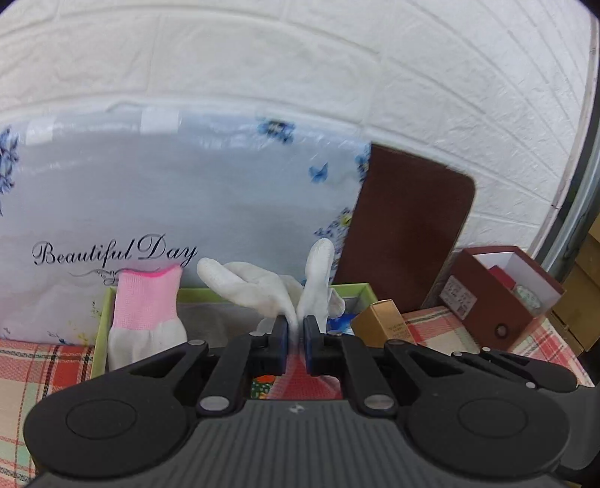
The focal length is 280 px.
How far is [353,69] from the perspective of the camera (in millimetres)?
213

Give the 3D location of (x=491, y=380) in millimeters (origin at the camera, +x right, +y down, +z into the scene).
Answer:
(55, 36, 59)

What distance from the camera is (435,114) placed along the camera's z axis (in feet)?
0.88

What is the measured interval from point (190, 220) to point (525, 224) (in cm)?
71.8

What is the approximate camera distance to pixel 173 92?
0.589 ft

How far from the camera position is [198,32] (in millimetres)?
156

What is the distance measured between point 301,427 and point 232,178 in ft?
0.66

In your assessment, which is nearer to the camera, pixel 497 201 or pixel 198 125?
pixel 198 125

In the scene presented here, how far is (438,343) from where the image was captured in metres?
0.37

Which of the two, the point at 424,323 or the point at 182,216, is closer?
the point at 182,216

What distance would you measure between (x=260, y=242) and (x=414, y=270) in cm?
24.0

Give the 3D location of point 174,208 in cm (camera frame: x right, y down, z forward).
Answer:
(-10.1, -3.8, 21.4)

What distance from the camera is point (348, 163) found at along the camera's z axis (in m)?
0.25

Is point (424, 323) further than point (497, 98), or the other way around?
point (424, 323)

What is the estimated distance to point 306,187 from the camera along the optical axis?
24.7 cm

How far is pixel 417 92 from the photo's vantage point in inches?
9.63

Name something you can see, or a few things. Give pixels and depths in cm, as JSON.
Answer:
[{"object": "pink cuff", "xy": [147, 300], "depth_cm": 22.1}, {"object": "open green box", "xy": [98, 339], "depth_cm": 18.1}, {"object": "gold carton", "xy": [382, 327], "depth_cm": 18.1}, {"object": "brown open carton", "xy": [498, 296], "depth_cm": 35.3}]

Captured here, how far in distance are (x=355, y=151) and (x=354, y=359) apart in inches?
8.19
